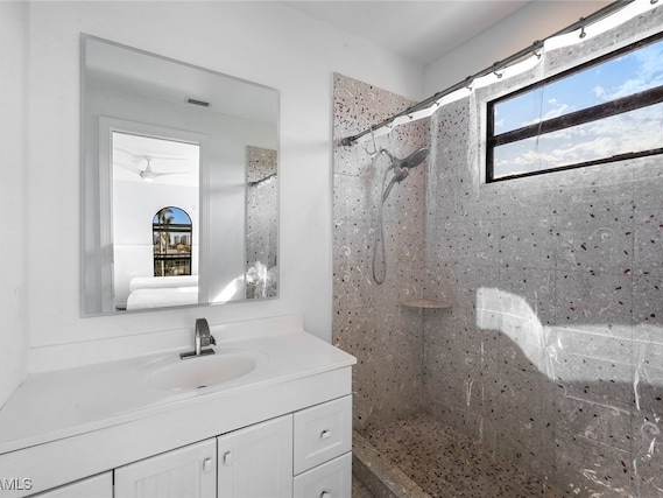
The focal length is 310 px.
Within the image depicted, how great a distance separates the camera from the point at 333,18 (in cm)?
174

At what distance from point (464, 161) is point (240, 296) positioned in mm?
1289

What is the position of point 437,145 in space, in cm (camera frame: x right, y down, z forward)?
(55, -54, 161)

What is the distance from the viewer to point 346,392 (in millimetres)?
1259

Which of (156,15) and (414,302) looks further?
(414,302)

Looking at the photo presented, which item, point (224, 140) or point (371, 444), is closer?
point (224, 140)

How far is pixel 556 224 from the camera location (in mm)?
1301

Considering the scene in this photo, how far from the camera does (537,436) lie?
1420 mm

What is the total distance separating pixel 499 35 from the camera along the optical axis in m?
1.79

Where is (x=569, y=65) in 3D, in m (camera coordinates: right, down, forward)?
(0.92, -0.71, 1.21)

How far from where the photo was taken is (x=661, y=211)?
1150 mm

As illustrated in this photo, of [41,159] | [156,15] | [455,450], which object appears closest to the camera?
[41,159]

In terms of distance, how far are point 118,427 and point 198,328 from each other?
49 cm

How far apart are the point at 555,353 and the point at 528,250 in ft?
1.53

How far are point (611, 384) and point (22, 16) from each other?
2606mm

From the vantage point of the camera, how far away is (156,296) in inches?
51.9

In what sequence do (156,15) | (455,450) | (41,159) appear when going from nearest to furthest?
(41,159) → (156,15) → (455,450)

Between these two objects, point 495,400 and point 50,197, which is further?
point 495,400

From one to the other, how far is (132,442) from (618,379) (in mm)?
1767

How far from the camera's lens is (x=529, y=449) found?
1.44 meters

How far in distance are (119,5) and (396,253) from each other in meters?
1.73

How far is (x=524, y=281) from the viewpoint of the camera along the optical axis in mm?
1384

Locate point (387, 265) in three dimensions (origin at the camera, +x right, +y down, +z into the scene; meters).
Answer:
(0.33, 0.10, 1.84)
